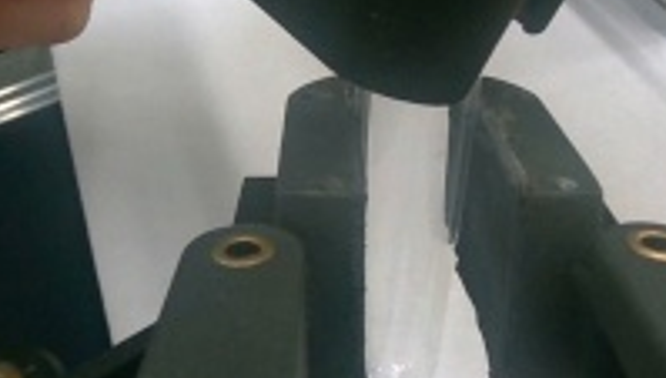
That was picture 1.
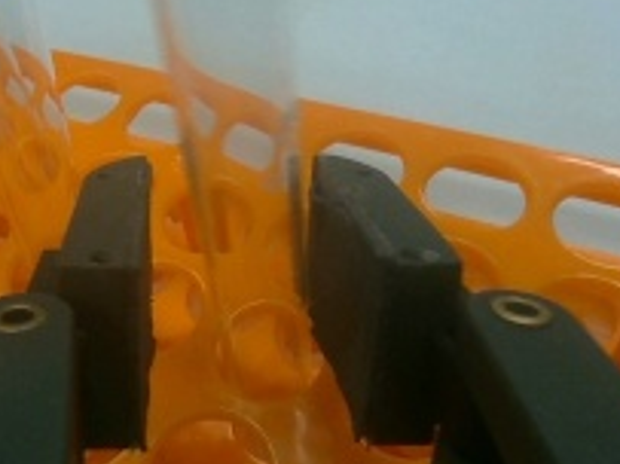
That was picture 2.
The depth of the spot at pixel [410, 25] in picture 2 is 9.6 inches.
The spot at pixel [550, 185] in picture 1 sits 3.0 inches from the camera.
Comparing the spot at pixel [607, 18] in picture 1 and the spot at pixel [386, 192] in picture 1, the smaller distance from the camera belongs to the spot at pixel [386, 192] in picture 1.
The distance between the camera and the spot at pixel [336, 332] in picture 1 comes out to 3.3 inches.
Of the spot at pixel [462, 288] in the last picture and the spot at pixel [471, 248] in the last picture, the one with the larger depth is the spot at pixel [471, 248] in the last picture.
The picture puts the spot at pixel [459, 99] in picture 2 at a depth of 8.6 inches.
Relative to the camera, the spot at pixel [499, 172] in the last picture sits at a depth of 5.4 inches.
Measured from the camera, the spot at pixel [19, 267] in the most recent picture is 4.8 inches away.
